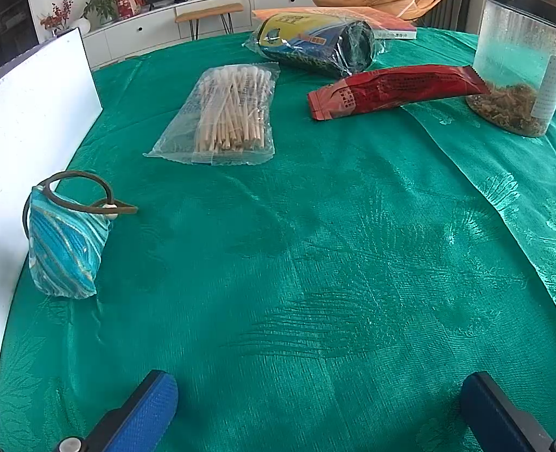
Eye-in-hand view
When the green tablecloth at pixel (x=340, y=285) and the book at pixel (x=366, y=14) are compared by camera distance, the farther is the book.
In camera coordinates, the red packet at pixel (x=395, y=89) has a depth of 206 mm.
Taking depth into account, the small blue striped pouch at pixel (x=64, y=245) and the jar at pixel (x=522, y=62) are 309 mm apart.
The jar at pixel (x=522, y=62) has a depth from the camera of 181 mm.
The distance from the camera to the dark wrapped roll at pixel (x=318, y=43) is 268 mm.
